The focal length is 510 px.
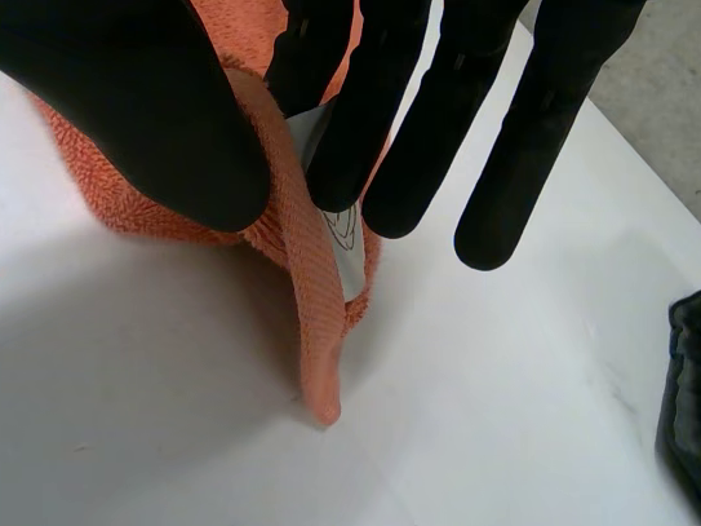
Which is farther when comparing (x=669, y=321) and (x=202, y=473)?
(x=669, y=321)

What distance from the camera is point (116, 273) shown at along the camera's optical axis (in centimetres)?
15.2

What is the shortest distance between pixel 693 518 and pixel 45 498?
11.09 inches

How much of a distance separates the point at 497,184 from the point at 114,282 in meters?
0.113

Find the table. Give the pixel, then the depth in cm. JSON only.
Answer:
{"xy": [112, 437], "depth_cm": 13.3}

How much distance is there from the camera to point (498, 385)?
22.4 cm

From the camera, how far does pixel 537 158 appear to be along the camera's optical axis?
0.384 ft

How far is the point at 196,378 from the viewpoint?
0.151m

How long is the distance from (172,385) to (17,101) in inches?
4.17

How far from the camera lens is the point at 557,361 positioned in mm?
259

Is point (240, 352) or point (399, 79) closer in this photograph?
point (399, 79)

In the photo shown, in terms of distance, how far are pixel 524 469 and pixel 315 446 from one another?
0.097 meters

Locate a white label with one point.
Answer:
(349,250)

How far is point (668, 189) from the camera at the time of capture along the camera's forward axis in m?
0.570

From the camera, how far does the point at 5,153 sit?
0.150 metres

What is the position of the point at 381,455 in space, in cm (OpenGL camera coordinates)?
(1.0, -6.5, -17.4)

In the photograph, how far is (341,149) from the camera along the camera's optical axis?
0.126 m

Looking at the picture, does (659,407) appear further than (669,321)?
No

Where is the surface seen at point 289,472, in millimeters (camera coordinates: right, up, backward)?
(-18, -63, -154)
